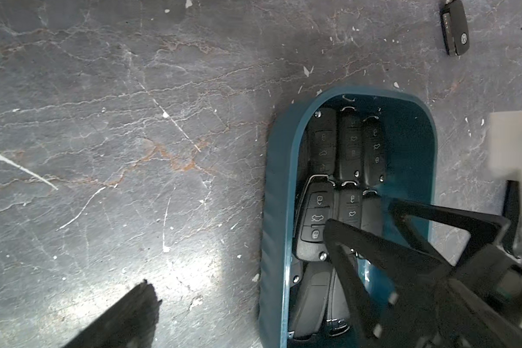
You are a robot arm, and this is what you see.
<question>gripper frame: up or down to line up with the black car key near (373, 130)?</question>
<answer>down</answer>
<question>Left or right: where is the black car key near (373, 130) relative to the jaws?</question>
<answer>right</answer>
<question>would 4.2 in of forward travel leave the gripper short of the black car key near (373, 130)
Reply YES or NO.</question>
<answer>YES</answer>
